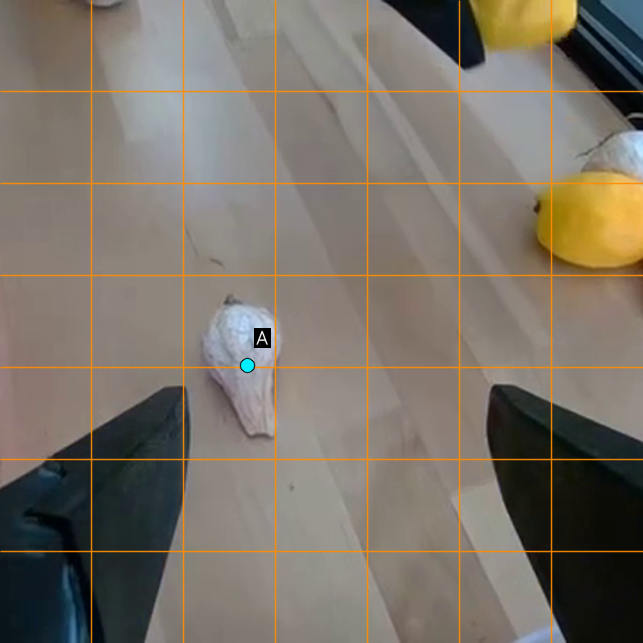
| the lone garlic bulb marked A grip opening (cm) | 3.4 |
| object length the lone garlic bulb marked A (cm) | 5.6 |
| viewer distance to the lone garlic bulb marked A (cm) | 27.7 |
